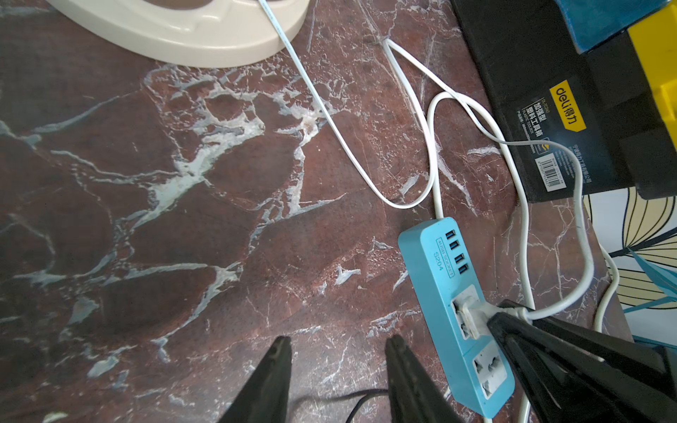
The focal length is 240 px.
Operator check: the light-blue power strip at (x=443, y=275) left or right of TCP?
right
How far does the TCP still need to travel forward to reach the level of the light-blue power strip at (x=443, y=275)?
9.6 cm
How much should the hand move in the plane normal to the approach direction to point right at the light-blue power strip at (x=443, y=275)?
right by 9.1 cm; down by 5.1 cm
